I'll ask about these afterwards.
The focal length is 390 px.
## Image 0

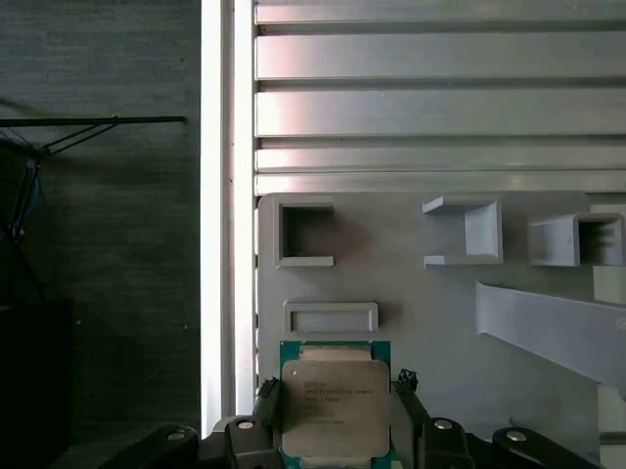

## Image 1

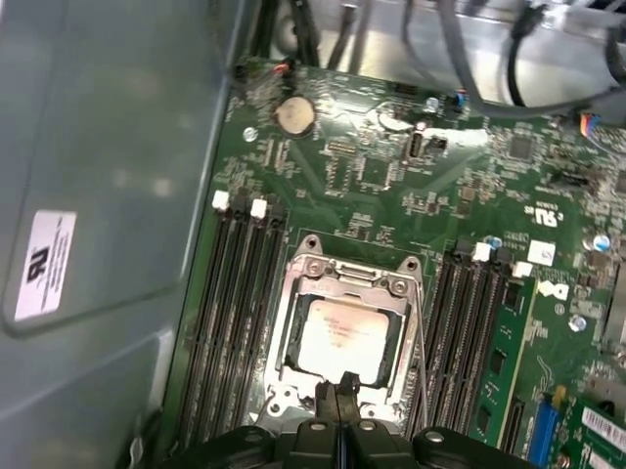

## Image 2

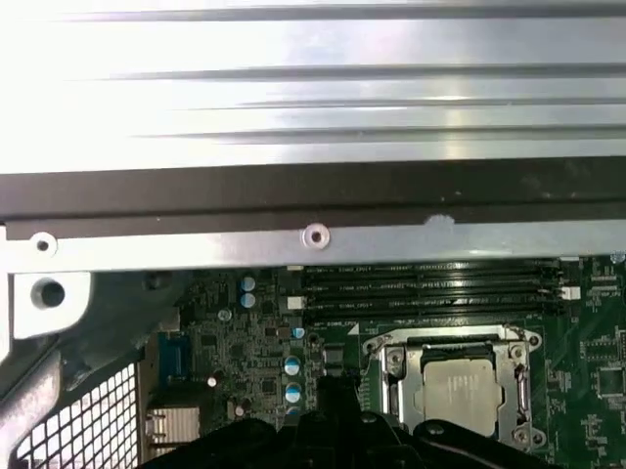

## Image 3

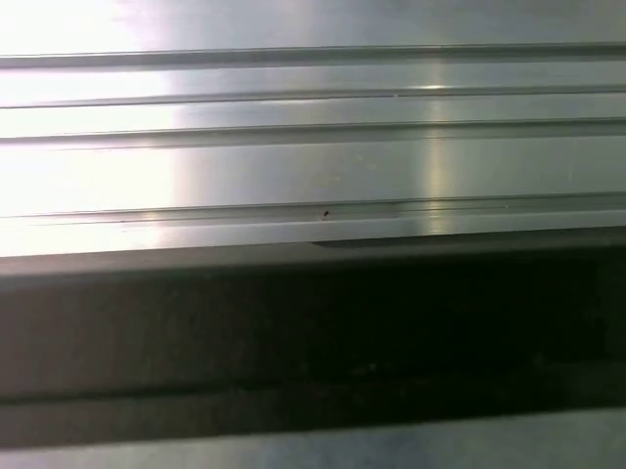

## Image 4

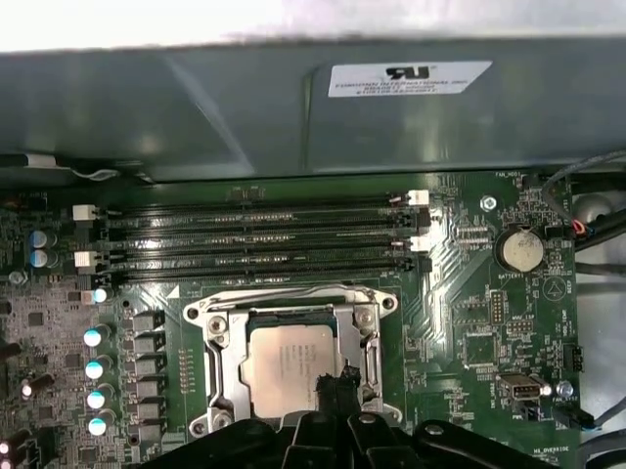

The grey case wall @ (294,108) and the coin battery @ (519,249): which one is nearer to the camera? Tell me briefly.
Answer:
The grey case wall is closest.
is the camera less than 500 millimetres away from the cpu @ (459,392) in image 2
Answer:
Yes
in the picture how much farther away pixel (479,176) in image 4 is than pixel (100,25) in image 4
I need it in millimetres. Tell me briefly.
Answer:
Looks like 154 millimetres.
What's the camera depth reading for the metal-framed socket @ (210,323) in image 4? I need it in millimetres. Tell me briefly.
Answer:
I'd estimate 181 millimetres.
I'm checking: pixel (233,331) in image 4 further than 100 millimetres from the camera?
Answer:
Yes
